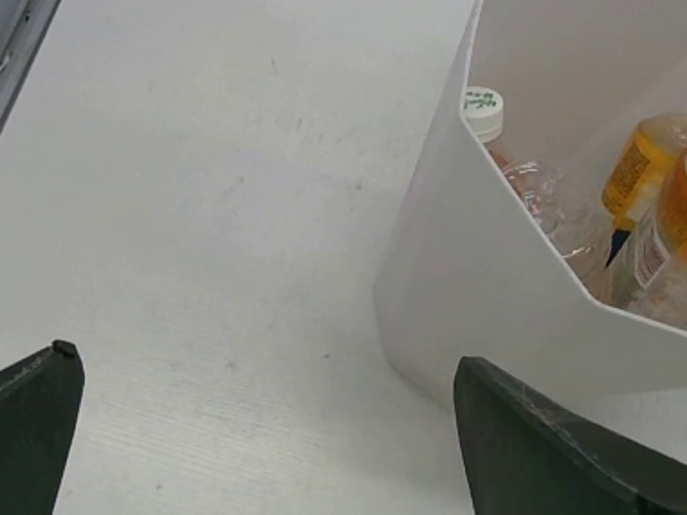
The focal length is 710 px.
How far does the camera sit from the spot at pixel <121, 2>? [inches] Maybe 24.0 in.
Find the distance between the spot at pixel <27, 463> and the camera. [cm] Approximately 11.6 cm.
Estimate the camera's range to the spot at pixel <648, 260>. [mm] Somewhere near 300 mm.
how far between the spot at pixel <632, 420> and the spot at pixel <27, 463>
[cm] It comes to 51.9 cm.
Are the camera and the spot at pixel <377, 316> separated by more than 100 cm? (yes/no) no
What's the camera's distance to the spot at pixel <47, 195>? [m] 0.531 m.
